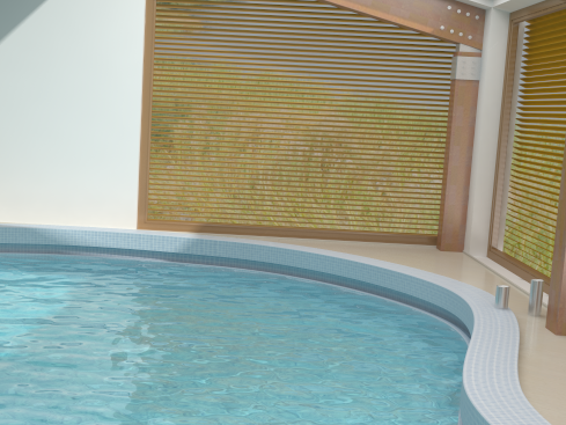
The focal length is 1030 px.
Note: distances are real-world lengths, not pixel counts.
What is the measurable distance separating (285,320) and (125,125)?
15.8ft

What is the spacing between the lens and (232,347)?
8416 mm

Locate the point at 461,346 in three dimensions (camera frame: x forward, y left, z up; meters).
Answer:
(9.03, -1.55, -1.18)

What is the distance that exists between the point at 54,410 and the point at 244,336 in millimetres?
2736

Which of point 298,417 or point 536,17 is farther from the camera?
point 536,17

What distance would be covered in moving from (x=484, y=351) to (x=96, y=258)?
655cm

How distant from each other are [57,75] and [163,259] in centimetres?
282

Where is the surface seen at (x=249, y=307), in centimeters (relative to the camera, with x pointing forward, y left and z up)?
(1020, 34, -95)

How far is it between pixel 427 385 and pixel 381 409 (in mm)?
832

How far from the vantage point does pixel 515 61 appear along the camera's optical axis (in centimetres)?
1293

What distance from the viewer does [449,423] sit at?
22.0ft

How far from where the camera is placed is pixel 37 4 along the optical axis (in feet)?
43.5

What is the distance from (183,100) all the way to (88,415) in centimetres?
1758

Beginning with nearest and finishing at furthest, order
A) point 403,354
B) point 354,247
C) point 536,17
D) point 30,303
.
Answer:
point 403,354, point 30,303, point 536,17, point 354,247

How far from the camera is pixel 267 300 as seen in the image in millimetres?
10639

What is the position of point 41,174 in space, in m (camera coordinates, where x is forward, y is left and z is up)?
(13.49, 3.21, 0.51)

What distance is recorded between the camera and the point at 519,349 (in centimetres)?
790

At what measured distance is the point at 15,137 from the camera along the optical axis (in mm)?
13431

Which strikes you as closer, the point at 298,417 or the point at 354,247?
the point at 298,417

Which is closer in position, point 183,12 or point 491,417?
point 491,417

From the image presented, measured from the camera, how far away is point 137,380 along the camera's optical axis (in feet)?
23.7

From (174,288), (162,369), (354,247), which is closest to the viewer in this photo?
(162,369)

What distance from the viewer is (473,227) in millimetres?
13126
